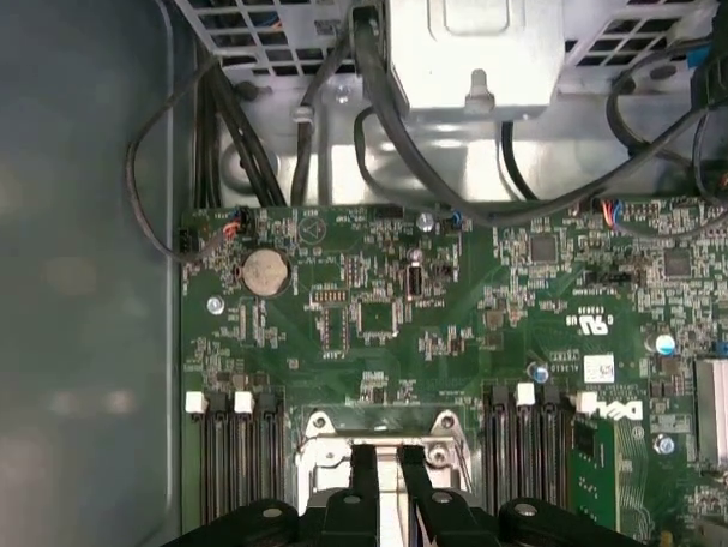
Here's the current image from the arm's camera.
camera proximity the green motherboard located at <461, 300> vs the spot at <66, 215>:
the spot at <66, 215>
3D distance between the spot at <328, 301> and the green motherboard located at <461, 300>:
0.06 m
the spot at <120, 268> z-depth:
0.17 m
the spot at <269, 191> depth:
0.23 m
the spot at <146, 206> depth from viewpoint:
0.19 m
